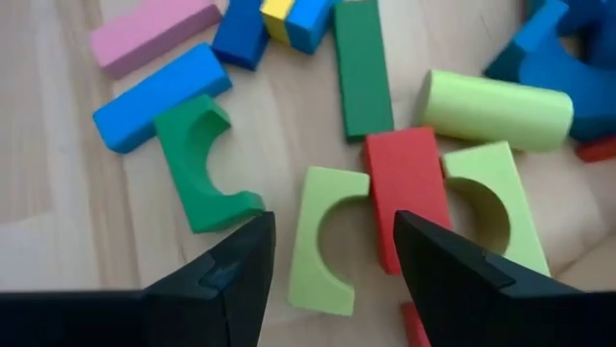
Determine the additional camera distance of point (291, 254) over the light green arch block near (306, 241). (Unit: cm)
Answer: 2.8 centimetres
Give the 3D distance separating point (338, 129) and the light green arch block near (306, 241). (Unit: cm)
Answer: 6.6 centimetres
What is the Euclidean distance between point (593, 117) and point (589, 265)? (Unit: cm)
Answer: 6.6 centimetres
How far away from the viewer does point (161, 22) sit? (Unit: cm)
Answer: 17.6 centimetres
